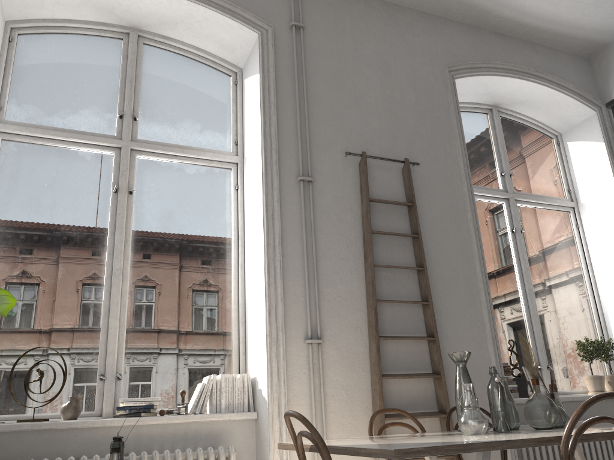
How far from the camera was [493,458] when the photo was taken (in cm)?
372

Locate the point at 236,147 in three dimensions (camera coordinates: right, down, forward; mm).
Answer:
(-571, -710, 4307)

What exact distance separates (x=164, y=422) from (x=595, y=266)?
4.43 m

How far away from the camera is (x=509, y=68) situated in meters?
5.17

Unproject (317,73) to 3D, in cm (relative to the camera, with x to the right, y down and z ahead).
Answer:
(8, -128, 424)

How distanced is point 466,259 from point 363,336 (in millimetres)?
1162

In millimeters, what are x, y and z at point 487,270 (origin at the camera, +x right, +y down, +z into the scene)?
(1674, 332, 4924)

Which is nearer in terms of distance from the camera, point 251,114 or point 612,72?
point 251,114

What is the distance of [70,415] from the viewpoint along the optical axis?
10.1 feet

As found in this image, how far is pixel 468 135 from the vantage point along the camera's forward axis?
17.7ft

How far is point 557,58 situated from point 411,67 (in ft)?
6.38

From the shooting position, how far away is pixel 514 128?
571cm

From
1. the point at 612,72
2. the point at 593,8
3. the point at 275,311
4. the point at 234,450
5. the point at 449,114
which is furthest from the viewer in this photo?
the point at 612,72

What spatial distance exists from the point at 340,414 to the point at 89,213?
219 cm

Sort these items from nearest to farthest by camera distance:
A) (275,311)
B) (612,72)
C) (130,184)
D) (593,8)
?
1. (275,311)
2. (130,184)
3. (593,8)
4. (612,72)

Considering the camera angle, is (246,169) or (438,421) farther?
(246,169)

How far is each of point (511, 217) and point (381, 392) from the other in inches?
104

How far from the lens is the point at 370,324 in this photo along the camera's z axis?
11.9 ft

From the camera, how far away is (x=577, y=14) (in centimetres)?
513

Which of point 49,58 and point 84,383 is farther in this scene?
point 49,58

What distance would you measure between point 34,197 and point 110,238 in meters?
0.56

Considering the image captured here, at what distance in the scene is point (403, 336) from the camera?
12.2 ft

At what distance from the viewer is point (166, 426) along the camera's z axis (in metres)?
3.24
